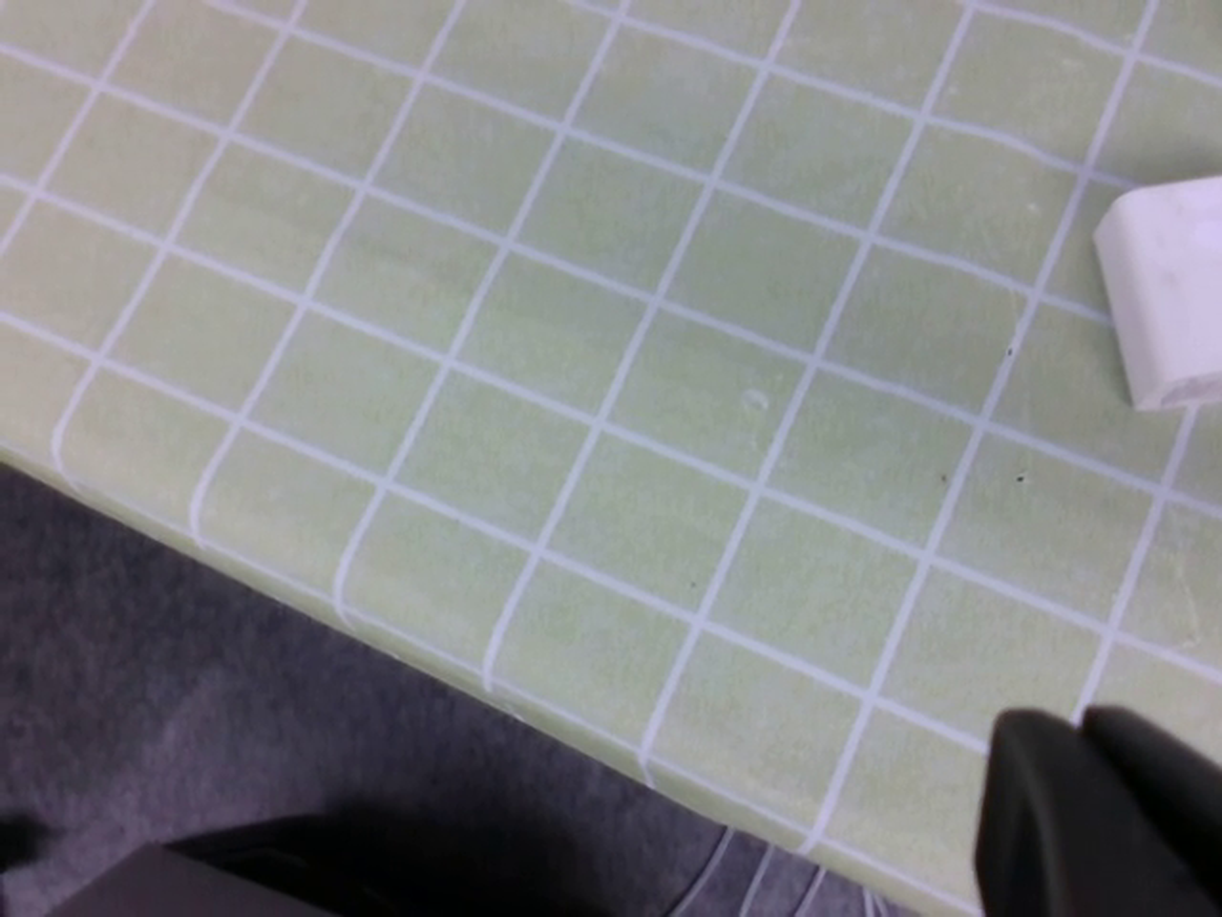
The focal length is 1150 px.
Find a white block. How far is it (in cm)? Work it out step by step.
Pixel: (1159, 234)
Edges: (1158, 186), (1158, 407)
Size in pixels = 407 - 186 = 221 px
Real size ≈ 6.0 cm
Distance from the camera = focal length * real size / size in pixels = 1150 * 6.0 / 221 = 31.2 cm
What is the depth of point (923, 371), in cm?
34.2
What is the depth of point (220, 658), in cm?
115.9
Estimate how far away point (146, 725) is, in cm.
115.2
